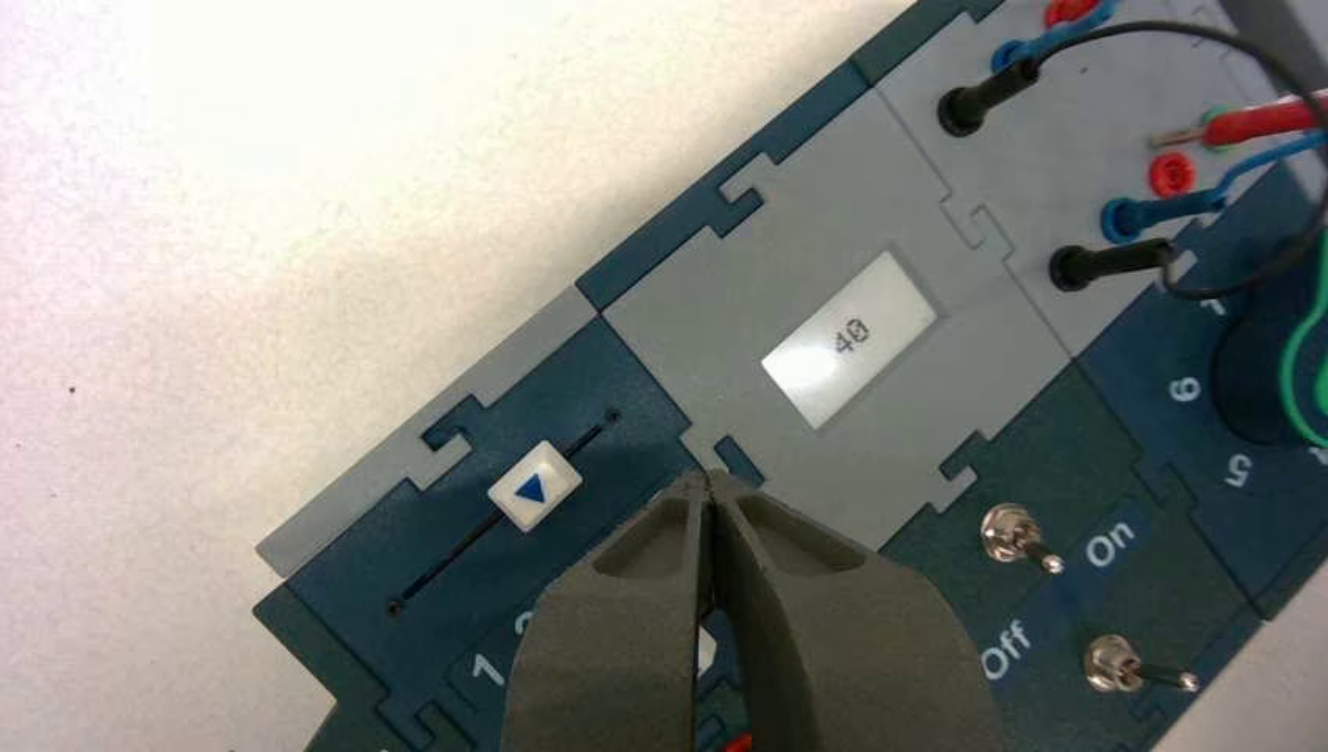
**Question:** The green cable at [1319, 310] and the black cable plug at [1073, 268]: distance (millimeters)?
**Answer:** 68

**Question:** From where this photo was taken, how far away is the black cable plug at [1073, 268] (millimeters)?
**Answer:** 194

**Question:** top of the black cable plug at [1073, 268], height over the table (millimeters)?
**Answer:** 119

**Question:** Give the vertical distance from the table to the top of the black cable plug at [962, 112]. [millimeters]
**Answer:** 117

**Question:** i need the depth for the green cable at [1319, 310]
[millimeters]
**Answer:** 190

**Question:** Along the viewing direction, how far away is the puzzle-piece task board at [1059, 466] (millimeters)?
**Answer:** 199

